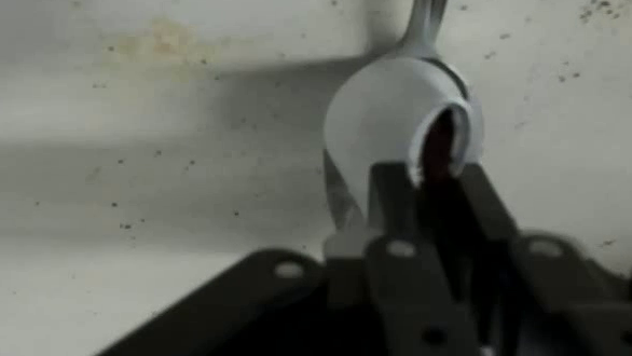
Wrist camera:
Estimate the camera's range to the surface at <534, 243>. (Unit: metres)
Somewhere near 0.132 metres.
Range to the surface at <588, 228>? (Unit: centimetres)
The camera is 24.4 centimetres from the surface at <588, 228>.
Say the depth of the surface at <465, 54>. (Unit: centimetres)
20.0 centimetres from the camera.
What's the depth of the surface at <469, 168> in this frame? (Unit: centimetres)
The depth is 16.4 centimetres.
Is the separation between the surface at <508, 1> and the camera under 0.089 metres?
No
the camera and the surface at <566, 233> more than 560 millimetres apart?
No
